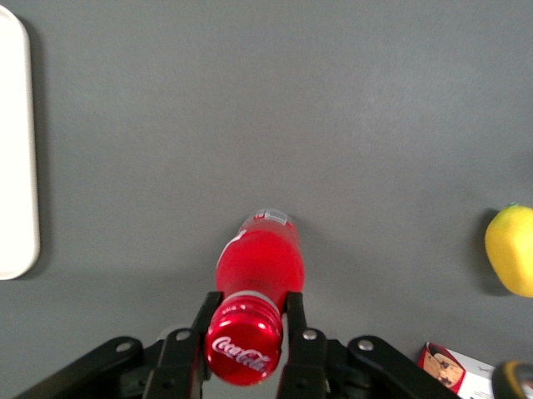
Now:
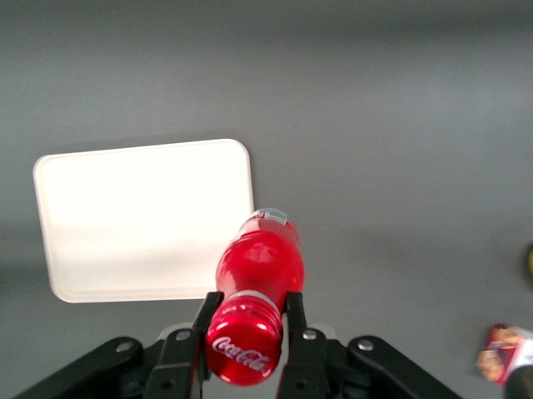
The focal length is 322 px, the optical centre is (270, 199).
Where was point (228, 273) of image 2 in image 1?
moved
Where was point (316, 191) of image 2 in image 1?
[144, 106]
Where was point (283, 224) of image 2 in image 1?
moved
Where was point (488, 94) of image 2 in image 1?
out of view
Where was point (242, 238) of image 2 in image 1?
moved
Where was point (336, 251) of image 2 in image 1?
[173, 210]
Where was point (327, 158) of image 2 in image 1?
[165, 51]
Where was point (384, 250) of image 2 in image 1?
[252, 213]
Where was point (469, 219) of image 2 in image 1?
[392, 168]
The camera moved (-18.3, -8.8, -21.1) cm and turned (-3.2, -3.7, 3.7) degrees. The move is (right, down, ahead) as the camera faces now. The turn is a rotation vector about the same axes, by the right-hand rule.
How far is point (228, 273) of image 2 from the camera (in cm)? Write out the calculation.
Match in image 1: it moved, so can't triangulate
Estimated depth ≈ 16.8 cm
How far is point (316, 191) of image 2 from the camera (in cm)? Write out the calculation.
Match in image 1: (144, 106)
Lens distortion: small
Corrected for the turn = (144, 106) rotated by (3.2, 3.7, -3.7) degrees = (159, 96)
Shift in x = 159 - 316 = -157 px
Pixels from centre = 159 - 270 = -111 px
Depth = (focal length × move right - pixels from centre × move ahead) / shift = (322 × (-18.3) - (-111) × (-21.1)) / (-157) = (-5892.6 - 2342.1) / (-157) = -8234.7 / (-157) = 52.5 cm
